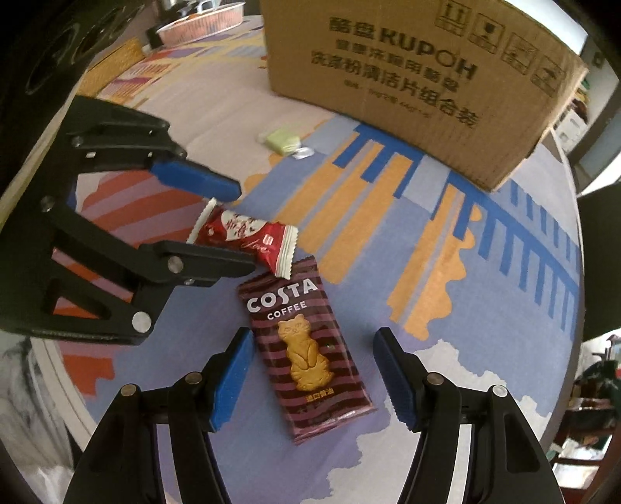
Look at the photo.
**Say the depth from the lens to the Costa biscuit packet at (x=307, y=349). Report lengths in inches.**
4.4 inches

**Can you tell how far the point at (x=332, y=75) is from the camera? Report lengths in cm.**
14.4 centimetres

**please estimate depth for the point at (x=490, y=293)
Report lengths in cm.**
12.9 centimetres

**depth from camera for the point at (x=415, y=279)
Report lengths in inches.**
5.2 inches

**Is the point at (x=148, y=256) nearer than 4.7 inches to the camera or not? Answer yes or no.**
Yes

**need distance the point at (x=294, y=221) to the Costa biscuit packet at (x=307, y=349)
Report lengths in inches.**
3.0 inches

